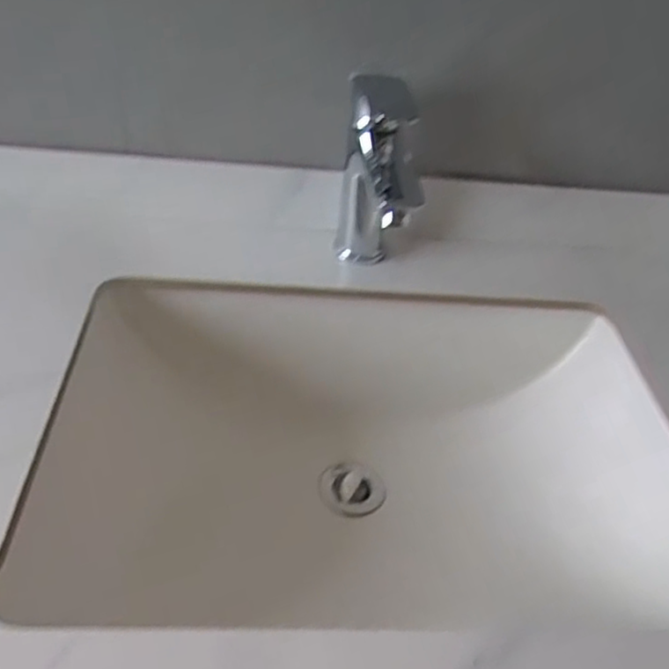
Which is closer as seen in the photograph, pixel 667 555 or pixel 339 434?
pixel 667 555

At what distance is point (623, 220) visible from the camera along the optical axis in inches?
24.08

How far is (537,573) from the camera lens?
1.709 ft

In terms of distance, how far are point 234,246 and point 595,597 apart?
419 millimetres

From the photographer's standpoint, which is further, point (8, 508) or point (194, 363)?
point (194, 363)

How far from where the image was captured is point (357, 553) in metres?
0.583

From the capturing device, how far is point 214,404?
0.589 m

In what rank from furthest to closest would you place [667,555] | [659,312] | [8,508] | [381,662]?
[659,312], [667,555], [8,508], [381,662]

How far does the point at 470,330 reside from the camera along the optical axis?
67.1 cm

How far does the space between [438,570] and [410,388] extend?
173mm

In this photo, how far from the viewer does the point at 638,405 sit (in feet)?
1.767

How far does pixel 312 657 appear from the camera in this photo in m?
0.343

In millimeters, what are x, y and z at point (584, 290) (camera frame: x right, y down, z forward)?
(229, -40, 629)

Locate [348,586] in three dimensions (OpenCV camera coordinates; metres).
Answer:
(0.011, 0.207, 0.567)

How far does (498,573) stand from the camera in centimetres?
53.6

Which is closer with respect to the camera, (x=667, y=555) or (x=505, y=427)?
(x=667, y=555)

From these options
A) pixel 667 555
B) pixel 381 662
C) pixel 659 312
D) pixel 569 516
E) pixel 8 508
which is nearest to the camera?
pixel 381 662

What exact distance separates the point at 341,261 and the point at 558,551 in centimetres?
30.6

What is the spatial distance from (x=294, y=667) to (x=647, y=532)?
0.283 metres

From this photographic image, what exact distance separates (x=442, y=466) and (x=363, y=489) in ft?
0.243

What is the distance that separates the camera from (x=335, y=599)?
56.1 cm

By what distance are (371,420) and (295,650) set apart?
0.316 metres

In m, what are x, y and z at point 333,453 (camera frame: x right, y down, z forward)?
(-0.001, 0.110, 0.633)
